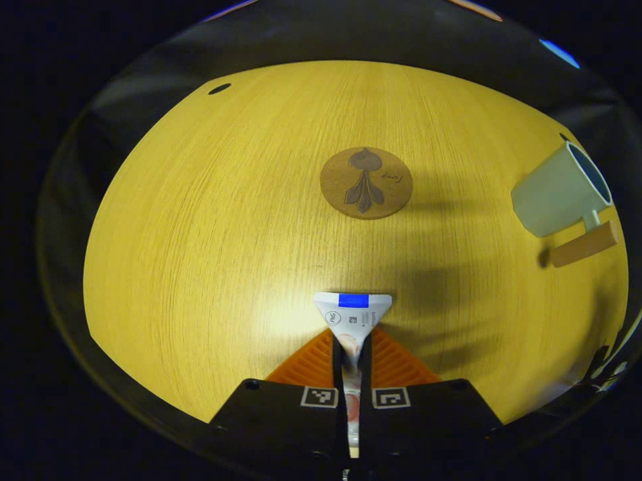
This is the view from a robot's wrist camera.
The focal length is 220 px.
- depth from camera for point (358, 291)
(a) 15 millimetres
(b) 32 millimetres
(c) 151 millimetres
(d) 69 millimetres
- c
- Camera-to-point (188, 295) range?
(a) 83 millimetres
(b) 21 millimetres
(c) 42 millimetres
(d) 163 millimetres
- d
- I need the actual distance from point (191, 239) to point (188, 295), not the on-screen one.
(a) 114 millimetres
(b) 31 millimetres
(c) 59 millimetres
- c
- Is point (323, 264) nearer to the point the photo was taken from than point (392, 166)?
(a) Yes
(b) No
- a
